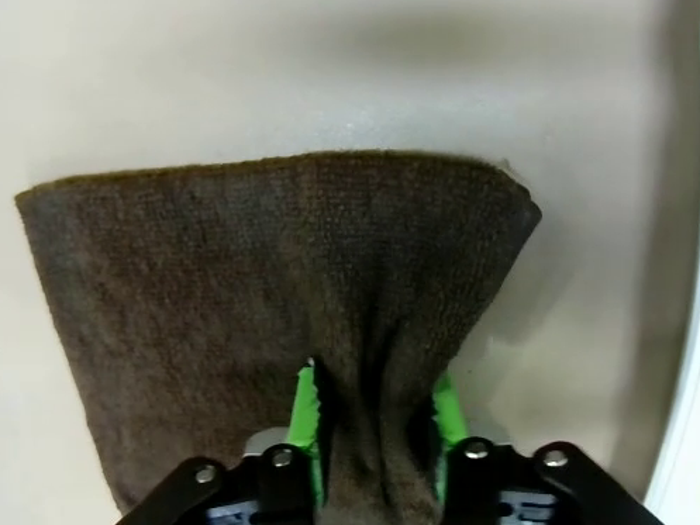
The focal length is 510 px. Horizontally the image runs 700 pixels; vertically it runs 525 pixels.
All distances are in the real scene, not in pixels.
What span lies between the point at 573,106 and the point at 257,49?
0.089 m

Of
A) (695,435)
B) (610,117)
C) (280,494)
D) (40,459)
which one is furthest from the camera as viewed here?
(40,459)

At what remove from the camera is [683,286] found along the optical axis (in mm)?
138

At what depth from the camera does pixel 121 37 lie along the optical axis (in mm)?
137

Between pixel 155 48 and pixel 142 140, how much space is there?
0.093 ft

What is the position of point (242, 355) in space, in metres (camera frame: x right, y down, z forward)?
(-0.033, 0.029, 0.156)

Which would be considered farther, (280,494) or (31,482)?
(31,482)

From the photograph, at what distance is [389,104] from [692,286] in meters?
0.109

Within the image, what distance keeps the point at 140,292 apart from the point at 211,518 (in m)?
0.092

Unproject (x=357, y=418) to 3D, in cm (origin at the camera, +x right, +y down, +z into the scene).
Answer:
(0.2, 4.6, 14.7)

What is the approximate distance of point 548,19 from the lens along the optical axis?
12.1 cm

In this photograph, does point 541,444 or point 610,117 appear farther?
point 541,444

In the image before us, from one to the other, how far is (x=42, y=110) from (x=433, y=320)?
143 mm

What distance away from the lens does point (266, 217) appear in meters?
0.146

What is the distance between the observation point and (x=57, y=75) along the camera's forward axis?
143 millimetres

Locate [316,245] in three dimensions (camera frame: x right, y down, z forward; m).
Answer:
(-0.009, -0.005, 0.144)

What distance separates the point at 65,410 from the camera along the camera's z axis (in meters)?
0.188

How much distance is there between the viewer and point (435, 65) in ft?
0.425

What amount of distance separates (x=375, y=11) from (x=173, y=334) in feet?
0.380

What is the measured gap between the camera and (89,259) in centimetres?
15.9

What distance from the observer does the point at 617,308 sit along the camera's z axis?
0.471ft

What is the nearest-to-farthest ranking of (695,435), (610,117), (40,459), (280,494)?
(280,494), (610,117), (695,435), (40,459)

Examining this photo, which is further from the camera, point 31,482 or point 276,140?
point 31,482
